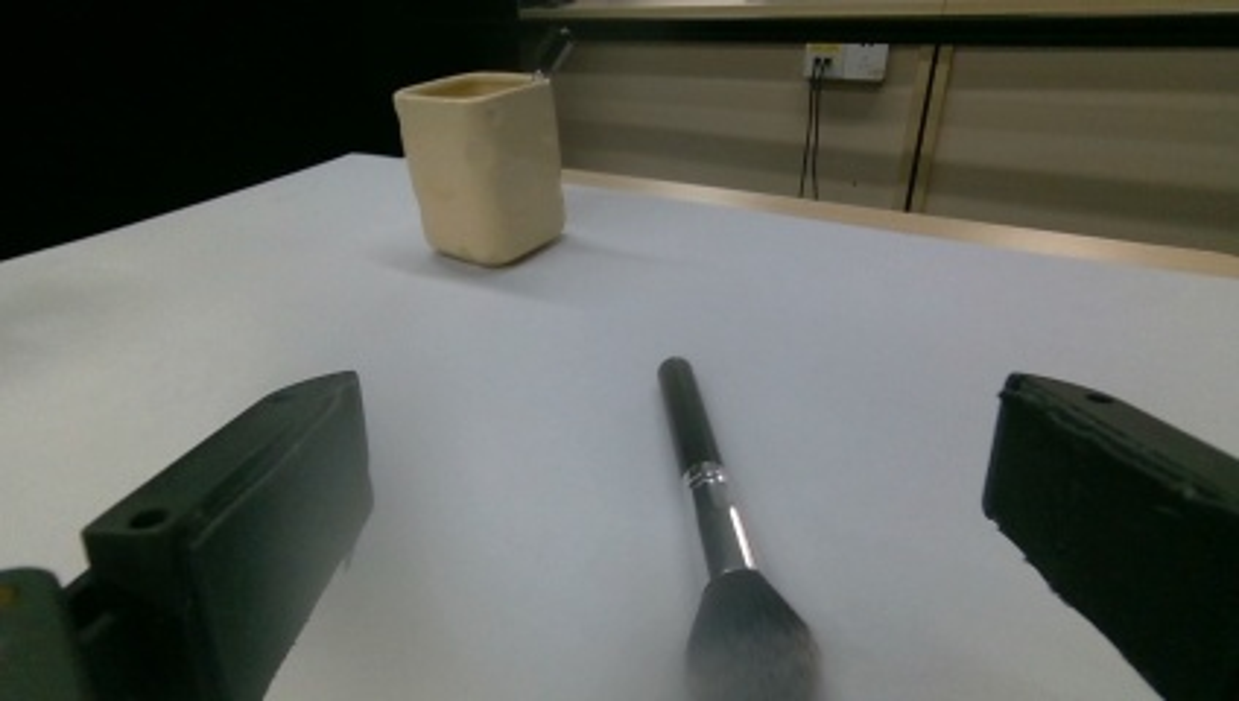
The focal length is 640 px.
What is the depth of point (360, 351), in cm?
34.1
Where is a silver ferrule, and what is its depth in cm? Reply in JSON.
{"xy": [720, 527], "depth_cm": 20.1}
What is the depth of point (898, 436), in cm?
25.8
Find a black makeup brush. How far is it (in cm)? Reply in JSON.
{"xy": [749, 641], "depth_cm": 15.9}
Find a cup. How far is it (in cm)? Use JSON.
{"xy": [480, 132], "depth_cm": 37.1}
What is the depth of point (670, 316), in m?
0.355
